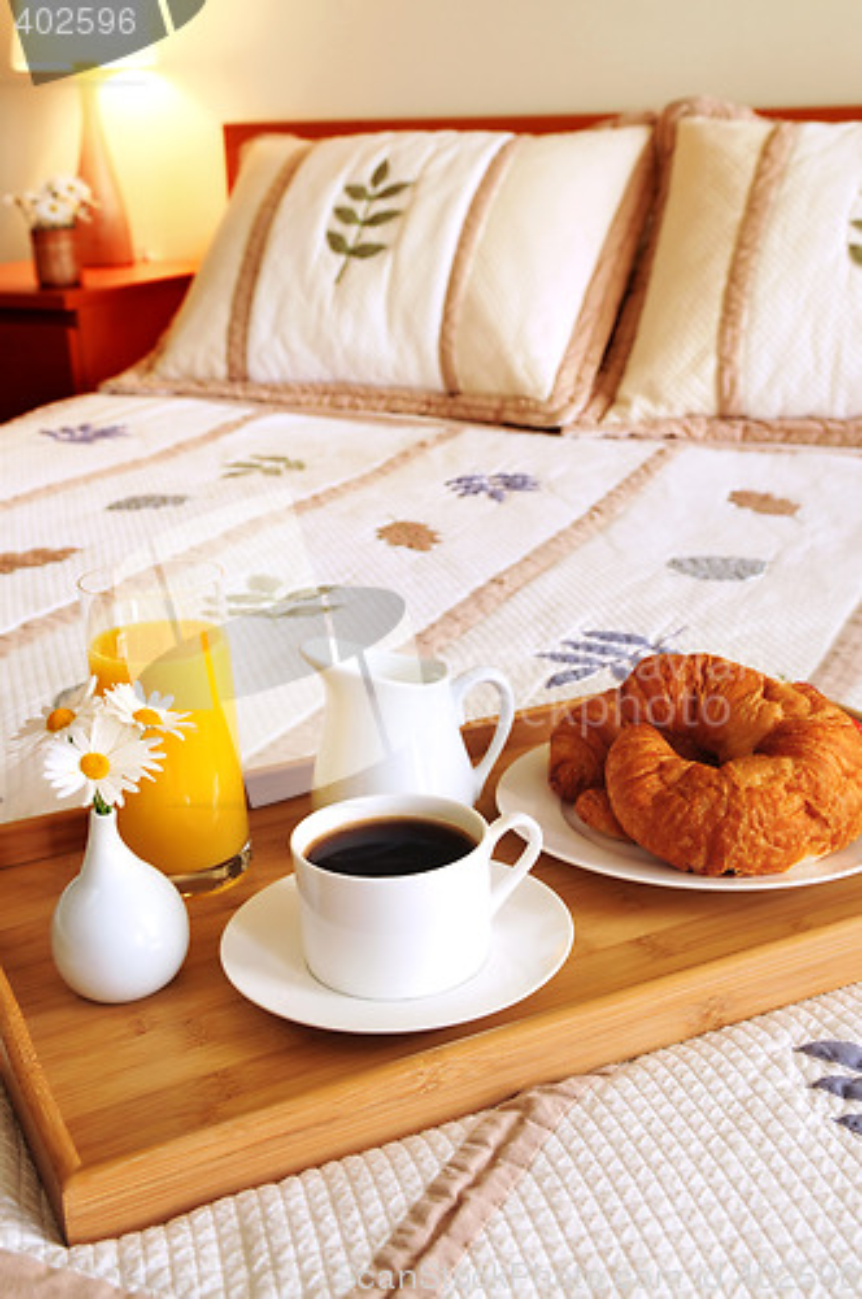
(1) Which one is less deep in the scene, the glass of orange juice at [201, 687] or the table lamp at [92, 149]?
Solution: glass of orange juice
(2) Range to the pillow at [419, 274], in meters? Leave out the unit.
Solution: 2.267
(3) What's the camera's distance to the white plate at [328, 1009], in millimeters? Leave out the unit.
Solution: 910
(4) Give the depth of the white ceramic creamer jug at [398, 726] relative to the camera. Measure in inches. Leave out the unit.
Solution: 40.2
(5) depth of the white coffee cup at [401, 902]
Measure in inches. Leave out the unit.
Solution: 35.3
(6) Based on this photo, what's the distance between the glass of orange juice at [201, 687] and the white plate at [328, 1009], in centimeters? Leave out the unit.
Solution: 19.6
